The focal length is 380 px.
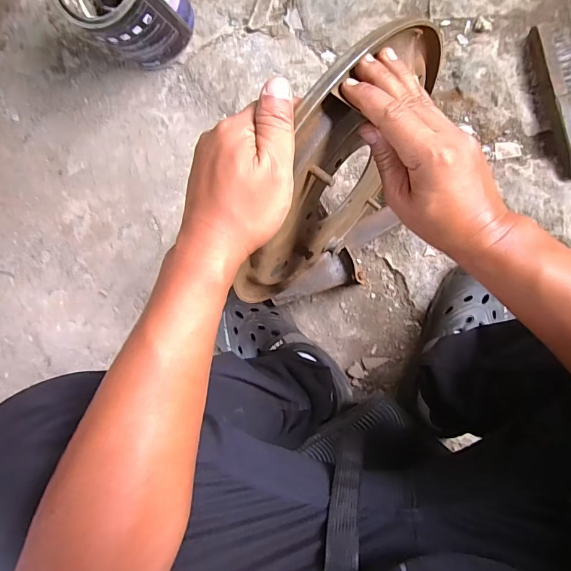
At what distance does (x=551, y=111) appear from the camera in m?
0.55

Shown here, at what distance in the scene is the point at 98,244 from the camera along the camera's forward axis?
2.285 feet

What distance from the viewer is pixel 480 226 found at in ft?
0.83

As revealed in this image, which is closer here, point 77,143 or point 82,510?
point 82,510

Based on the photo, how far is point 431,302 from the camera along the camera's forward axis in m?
0.60

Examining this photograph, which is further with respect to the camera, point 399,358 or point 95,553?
point 399,358

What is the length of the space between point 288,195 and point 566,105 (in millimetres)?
545

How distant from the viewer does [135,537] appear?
0.707ft

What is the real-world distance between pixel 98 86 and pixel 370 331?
2.080 feet

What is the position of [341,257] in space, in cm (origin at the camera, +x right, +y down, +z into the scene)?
(8.3, -4.3, 56.2)

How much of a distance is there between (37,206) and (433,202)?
2.331 feet

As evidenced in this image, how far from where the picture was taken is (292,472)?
34.4cm

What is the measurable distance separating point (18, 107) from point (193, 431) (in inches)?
28.68

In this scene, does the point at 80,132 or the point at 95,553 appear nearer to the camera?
the point at 95,553

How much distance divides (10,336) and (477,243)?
79.4 cm

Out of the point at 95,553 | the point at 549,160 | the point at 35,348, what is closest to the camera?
the point at 95,553

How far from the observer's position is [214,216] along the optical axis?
0.764 feet

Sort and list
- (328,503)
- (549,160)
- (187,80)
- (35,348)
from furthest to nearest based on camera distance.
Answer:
(35,348) → (187,80) → (549,160) → (328,503)

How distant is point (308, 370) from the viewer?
52.2 centimetres

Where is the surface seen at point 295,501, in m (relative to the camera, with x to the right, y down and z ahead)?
(0.008, 0.172, 0.323)

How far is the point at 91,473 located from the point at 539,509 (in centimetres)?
29.8

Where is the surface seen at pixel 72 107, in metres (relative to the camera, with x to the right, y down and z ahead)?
(-0.379, -0.320, 0.671)

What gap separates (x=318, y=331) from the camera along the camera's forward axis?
643mm
